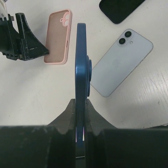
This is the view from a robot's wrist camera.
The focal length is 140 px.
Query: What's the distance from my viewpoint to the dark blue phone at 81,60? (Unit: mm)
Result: Roughly 87 millimetres from the viewpoint.
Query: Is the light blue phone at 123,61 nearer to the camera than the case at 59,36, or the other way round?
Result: The light blue phone is closer to the camera.
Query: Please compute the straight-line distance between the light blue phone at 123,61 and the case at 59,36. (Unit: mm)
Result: roughly 197 millimetres
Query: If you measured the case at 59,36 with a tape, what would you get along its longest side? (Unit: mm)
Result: That's around 156 millimetres.
